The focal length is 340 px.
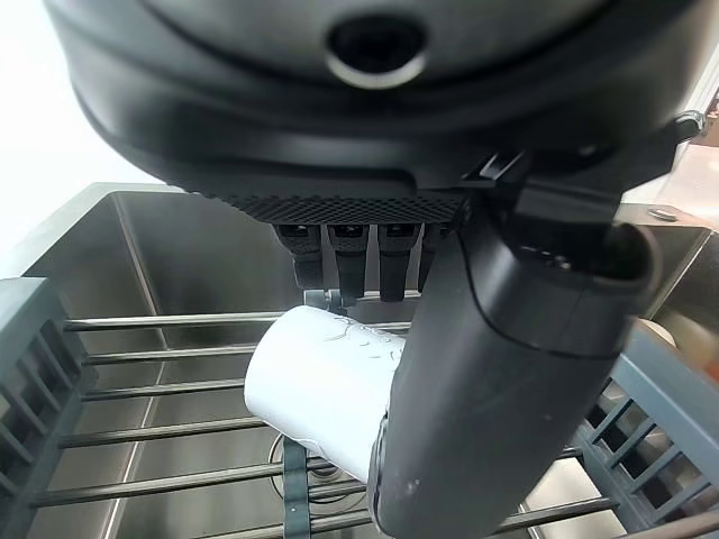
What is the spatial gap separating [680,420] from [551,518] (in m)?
0.08

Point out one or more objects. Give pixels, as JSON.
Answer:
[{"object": "cup", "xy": [320, 387]}]

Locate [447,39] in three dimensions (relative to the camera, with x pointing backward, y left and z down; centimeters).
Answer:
(-3.9, -0.8, -2.8)

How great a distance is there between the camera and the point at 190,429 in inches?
7.05

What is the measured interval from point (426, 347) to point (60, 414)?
0.655 feet

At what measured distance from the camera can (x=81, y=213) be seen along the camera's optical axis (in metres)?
0.27

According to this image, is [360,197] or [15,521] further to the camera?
[15,521]

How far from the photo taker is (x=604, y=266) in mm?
50

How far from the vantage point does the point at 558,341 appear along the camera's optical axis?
0.05m

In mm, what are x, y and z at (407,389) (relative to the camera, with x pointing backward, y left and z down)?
(-76, -7, 23)

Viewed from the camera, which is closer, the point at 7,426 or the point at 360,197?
the point at 360,197

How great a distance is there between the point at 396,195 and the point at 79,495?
195 millimetres

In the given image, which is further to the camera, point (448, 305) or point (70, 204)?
point (70, 204)

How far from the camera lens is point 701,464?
0.15 m

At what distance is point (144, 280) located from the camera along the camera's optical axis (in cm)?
34.5

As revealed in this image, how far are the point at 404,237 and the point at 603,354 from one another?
0.09 m

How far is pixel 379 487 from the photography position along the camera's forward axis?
91 mm

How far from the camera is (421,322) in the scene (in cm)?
7.3
